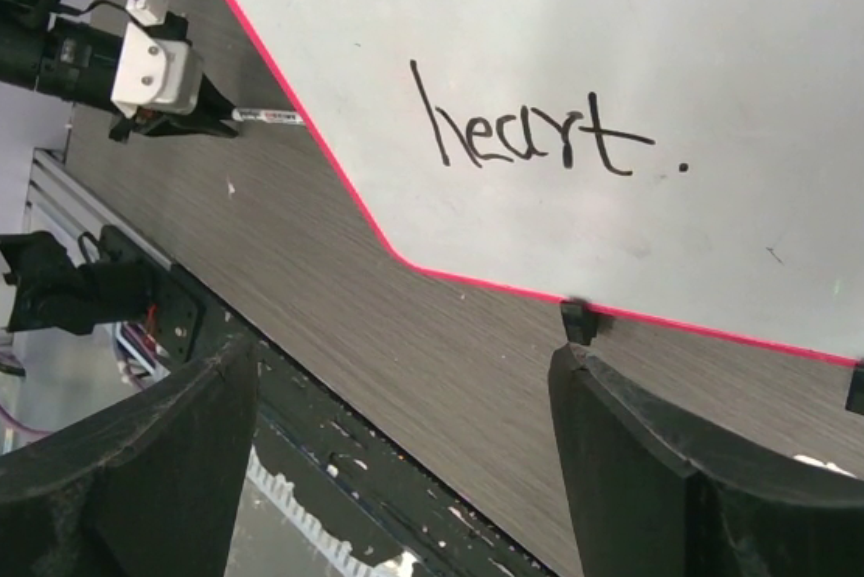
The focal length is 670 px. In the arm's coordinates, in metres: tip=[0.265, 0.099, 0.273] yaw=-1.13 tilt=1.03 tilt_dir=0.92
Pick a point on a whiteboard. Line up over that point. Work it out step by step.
Whiteboard: at (706, 117)
Where the gripper would land: (685, 308)
Error right in the image ≈ 0.031 m
Error up in the image ≈ 0.073 m
Image right, in the arm's axes = (cos(yaw), sin(yaw)) = (cos(-1.13), sin(-1.13)) = (0.427, -0.904)
Image up, in the arm's axes = (-sin(yaw), cos(yaw)) = (0.904, 0.427)
Move = error right · image right + error up · image up = 0.031 · (0.427, -0.904) + 0.073 · (0.904, 0.427) = (0.079, 0.003) m
Target = tip + move = (0.265, 0.099) + (0.079, 0.003) = (0.344, 0.102) m
Length of the move = √(0.079² + 0.003²) = 0.079 m
Already lined up (within 0.02 m)? 0.079 ≥ 0.02, so no
